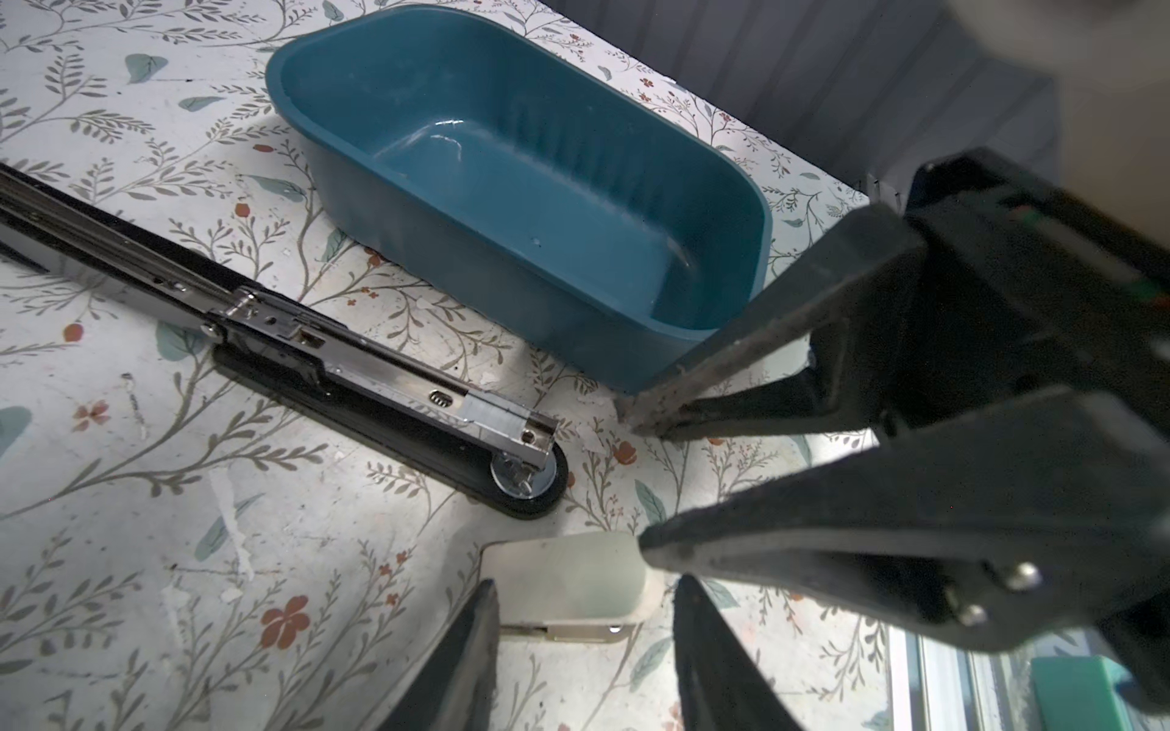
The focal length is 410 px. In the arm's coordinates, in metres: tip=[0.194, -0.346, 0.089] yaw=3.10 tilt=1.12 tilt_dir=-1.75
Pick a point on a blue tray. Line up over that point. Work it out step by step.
Blue tray: at (482, 279)
Spot straight below the gripper: (552, 621)
Gap right in the picture ≈ -0.037 m
Gap up in the picture ≈ 0.129 m
Picture right, in the arm's axes = (cos(yaw), sin(yaw)) = (cos(3.10), sin(3.10)) = (-0.999, 0.042)
Picture up, in the arm's axes = (-sin(yaw), cos(yaw)) = (-0.042, -0.999)
Move = gap right × picture right + gap up × picture up = -0.037 × (-0.999, 0.042) + 0.129 × (-0.042, -0.999) = (0.032, -0.130) m
Goal = tip + move = (0.194, -0.346) + (0.032, -0.130) = (0.226, -0.476) m
Distance to move = √(0.032² + (-0.130)²) = 0.134 m
Lined up to begin with (within 0.02 m)? 0.134 ≥ 0.02, so no
